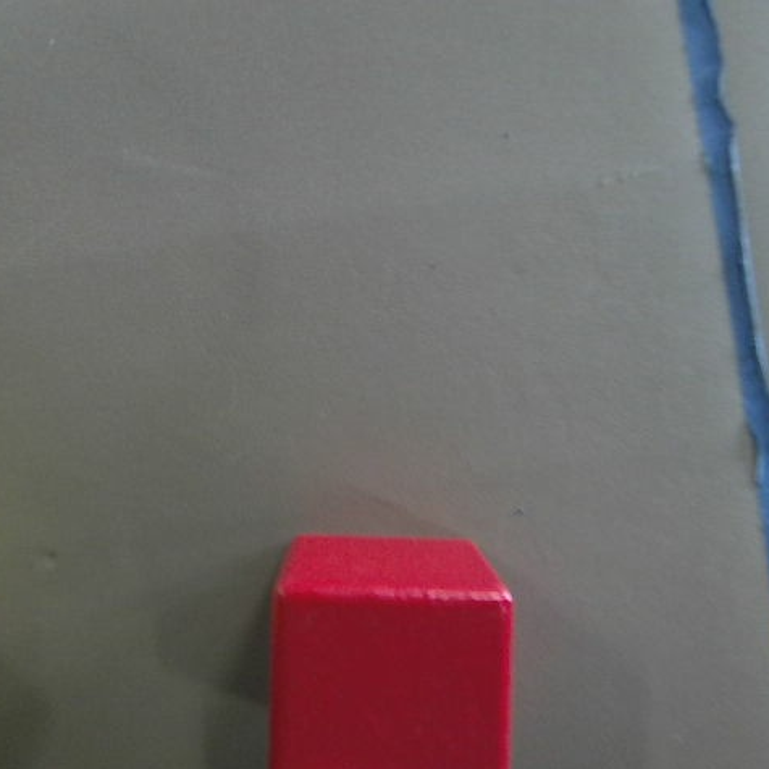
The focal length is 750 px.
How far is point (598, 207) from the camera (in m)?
0.20
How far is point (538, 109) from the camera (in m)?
0.20
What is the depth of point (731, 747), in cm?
20.1
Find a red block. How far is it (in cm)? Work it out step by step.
Pixel: (395, 629)
Endpoints: (273, 655), (511, 655)
Apparent span = 511 - 273 = 238 px
True span ≈ 4.9 cm
Distance from the camera = focal length · true span / apparent span = 750 · 4.9 / 238 = 15.4 cm
